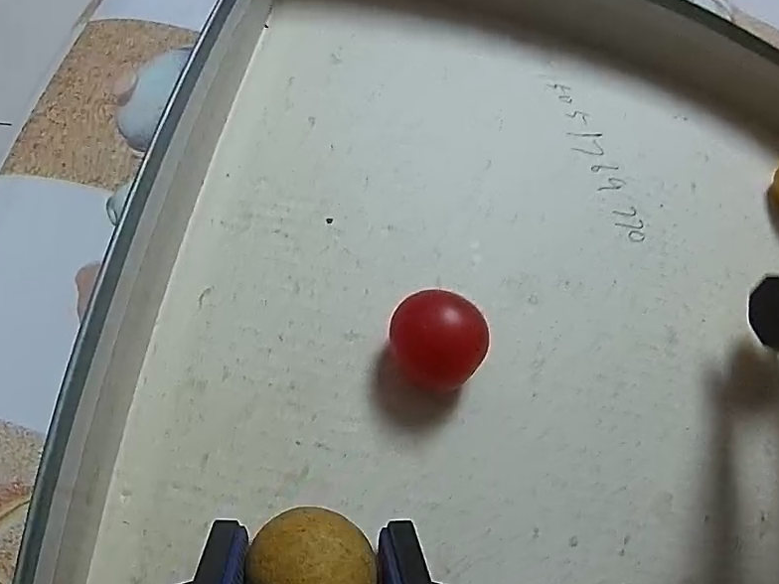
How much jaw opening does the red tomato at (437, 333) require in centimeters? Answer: ~2.2 cm
